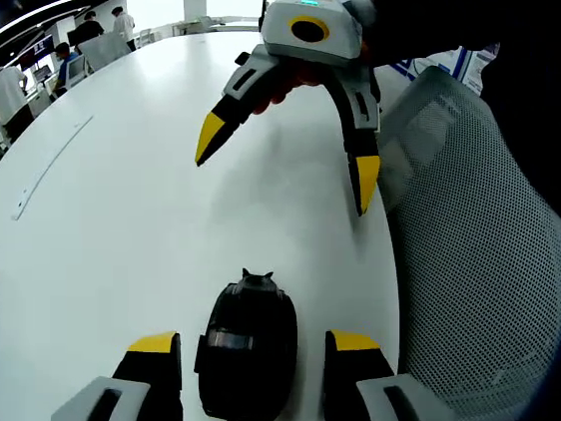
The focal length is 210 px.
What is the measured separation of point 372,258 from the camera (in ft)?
0.660

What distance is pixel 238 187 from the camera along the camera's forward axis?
0.235 meters

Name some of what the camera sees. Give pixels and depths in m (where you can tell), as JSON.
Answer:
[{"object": "tape measure", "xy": [250, 352], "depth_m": 0.072}, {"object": "grey mesh chair", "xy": [474, 278]}]

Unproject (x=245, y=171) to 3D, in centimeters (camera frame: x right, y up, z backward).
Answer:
(-4.2, 4.8, -25.0)

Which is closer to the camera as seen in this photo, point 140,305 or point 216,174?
point 140,305

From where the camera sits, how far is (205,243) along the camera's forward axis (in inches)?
7.52

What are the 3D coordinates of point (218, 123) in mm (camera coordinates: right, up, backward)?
(-55, 81, -175)

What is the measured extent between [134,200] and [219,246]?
0.130 m

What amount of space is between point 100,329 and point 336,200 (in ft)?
0.961

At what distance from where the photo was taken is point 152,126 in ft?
1.001

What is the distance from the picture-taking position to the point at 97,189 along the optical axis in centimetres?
21.6

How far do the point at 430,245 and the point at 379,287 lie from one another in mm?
85

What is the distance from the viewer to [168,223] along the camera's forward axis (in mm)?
199

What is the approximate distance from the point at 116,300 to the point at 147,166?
0.599 ft

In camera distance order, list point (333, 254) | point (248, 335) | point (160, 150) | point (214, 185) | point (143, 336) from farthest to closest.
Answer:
point (160, 150) > point (214, 185) > point (333, 254) > point (143, 336) > point (248, 335)

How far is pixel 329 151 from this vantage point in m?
0.292

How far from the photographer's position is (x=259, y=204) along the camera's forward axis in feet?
0.734

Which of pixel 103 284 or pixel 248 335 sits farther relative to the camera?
pixel 103 284
